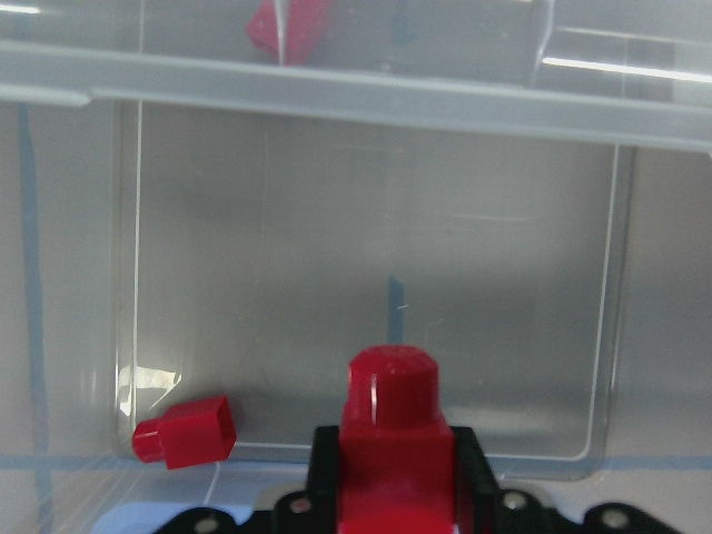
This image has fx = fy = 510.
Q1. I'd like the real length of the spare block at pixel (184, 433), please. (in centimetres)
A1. About 6.1 centimeters

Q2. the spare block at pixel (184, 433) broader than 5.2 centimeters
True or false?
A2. False

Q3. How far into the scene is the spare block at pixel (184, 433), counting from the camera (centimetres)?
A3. About 30.5 centimeters

